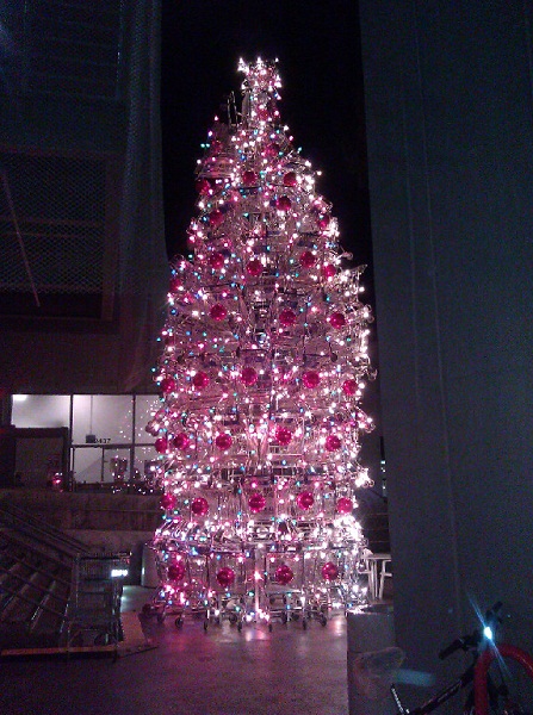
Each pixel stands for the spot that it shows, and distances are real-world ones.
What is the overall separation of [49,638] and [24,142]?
15.0ft

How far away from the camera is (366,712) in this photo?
358cm

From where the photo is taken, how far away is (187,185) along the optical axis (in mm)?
12047

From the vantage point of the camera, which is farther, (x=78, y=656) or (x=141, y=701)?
(x=78, y=656)

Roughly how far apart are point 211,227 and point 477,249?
229 inches

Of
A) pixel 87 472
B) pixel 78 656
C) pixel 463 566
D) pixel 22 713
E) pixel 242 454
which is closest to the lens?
pixel 463 566

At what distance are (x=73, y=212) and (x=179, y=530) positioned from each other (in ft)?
13.2

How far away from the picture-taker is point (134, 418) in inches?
694

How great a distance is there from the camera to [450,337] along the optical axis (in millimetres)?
3891

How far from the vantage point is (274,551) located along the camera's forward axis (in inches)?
300

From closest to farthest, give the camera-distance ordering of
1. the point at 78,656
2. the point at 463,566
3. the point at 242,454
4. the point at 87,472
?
the point at 463,566, the point at 78,656, the point at 242,454, the point at 87,472

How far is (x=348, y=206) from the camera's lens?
39.6 ft

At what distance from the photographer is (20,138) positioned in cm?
421

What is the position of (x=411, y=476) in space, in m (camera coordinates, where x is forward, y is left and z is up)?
(4.04, -0.89, -0.72)

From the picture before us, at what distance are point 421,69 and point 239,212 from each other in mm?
5022

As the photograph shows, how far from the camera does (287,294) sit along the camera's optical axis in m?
8.37

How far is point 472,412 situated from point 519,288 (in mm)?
728

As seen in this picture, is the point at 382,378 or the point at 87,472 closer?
the point at 382,378

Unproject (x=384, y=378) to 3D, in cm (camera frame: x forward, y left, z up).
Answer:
(426, -76, -13)

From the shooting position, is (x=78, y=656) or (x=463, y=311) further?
(x=78, y=656)

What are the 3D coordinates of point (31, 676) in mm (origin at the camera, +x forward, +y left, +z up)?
(5441, 1927, -2617)

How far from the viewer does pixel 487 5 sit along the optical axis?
3787 mm

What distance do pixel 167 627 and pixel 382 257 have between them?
521cm
